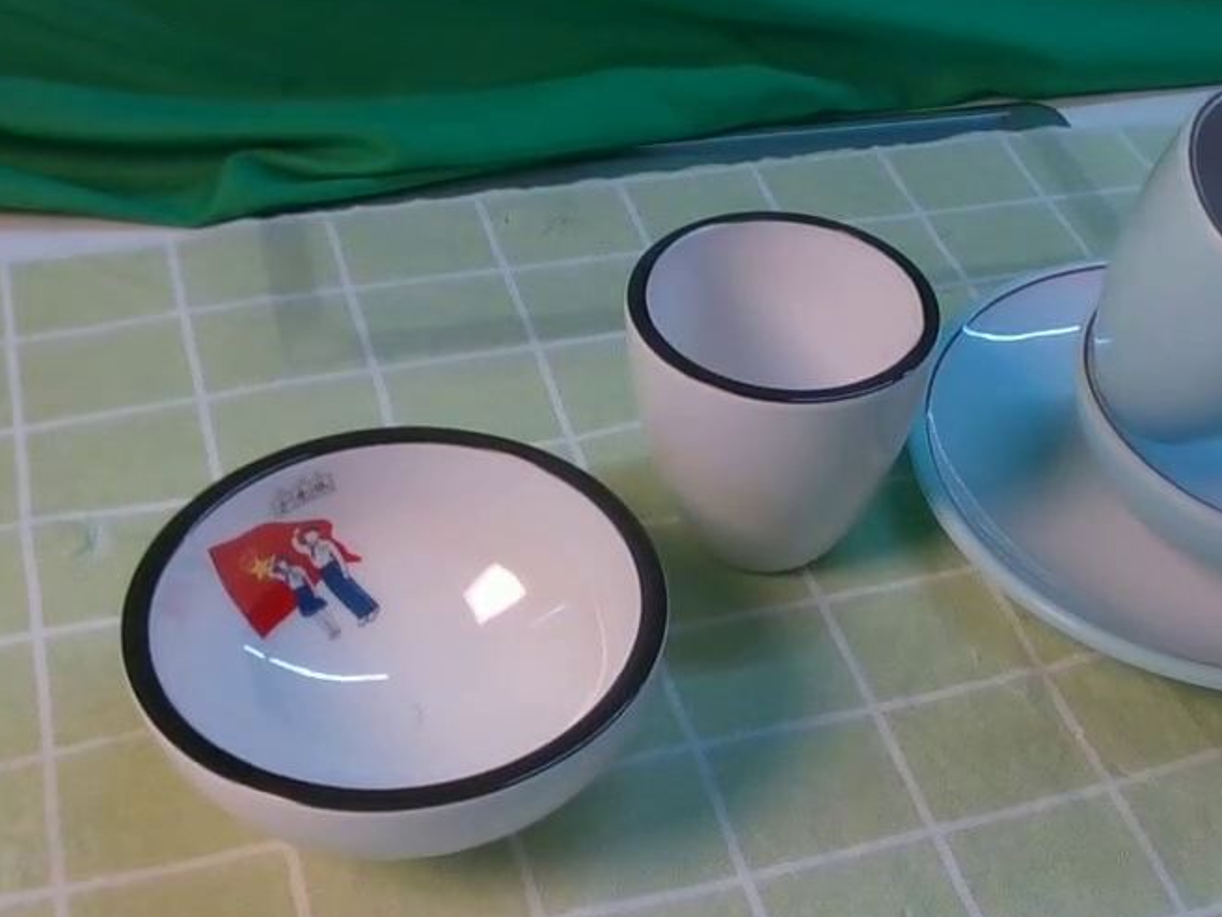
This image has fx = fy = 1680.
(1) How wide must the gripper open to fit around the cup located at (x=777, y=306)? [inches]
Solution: About 2.7 in, judging by the image.
